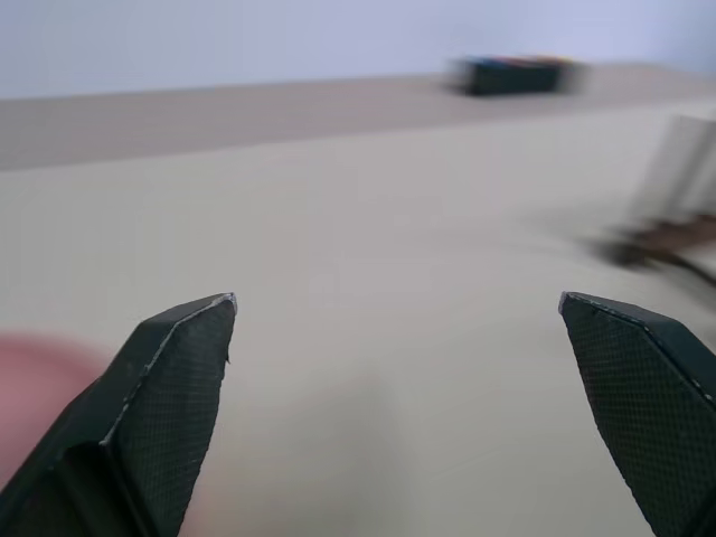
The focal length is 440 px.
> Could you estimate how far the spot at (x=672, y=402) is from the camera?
I'd estimate 6.5 cm.
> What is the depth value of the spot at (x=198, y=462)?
Close to 7.8 cm.
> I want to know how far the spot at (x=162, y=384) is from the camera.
About 6.6 cm from the camera.
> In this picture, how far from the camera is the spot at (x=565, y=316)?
Close to 10.1 cm.
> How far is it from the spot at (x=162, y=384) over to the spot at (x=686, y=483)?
I get 7.7 cm.
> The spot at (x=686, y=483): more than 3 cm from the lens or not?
Yes
